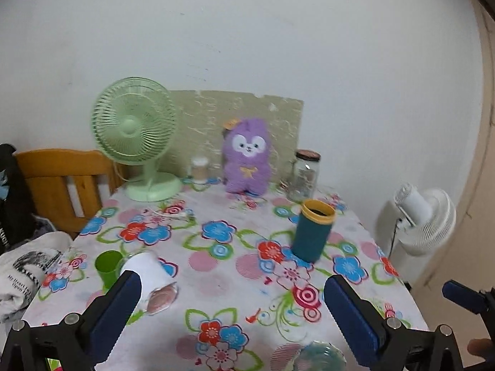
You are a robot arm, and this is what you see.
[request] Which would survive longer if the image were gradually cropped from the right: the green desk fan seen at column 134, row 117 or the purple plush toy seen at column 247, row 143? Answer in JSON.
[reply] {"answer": "the green desk fan"}
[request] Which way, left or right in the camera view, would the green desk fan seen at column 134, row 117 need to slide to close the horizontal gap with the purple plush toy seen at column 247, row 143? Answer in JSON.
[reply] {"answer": "right"}
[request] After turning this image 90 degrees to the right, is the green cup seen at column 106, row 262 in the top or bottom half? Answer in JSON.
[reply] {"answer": "top"}
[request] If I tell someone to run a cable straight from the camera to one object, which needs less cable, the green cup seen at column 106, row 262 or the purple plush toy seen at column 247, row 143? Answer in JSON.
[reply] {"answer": "the green cup"}
